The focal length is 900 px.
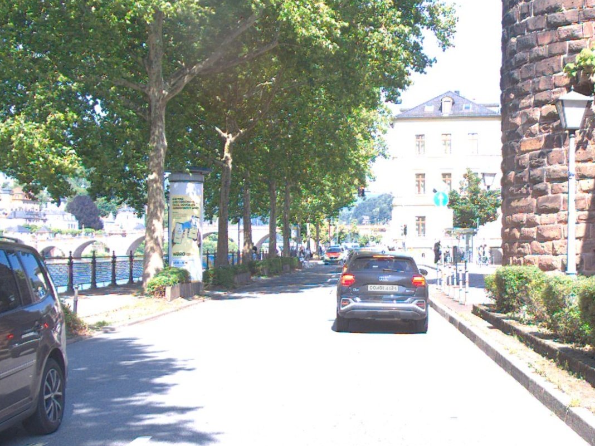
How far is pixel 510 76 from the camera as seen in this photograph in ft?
91.6

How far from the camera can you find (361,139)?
56761 mm

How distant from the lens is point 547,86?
26.3 meters

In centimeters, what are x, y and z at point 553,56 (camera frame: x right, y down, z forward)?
(757, -472, 2616)

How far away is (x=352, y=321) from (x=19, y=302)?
9840mm

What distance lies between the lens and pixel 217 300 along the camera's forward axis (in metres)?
29.6

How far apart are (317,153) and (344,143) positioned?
13.5 meters

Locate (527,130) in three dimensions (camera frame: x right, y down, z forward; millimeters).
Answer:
(7010, -2718, 27037)

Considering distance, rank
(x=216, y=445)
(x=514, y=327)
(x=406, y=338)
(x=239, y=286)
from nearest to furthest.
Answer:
(x=216, y=445)
(x=514, y=327)
(x=406, y=338)
(x=239, y=286)

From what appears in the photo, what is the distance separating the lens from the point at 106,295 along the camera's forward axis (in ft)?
96.0

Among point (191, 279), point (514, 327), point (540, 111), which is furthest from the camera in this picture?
point (191, 279)

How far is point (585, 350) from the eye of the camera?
10.9m

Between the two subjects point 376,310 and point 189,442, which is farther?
point 376,310

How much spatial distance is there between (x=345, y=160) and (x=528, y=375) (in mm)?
46544

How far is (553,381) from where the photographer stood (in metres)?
9.56

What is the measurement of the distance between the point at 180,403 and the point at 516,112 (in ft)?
68.1

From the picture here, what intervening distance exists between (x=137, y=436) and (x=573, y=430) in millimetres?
3741

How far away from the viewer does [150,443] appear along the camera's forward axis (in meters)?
7.36

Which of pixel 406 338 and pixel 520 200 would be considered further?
pixel 520 200

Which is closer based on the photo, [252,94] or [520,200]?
[520,200]

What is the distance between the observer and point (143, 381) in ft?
36.2

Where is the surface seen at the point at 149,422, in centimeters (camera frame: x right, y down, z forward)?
(-133, 171, 821)

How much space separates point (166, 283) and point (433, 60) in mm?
11809
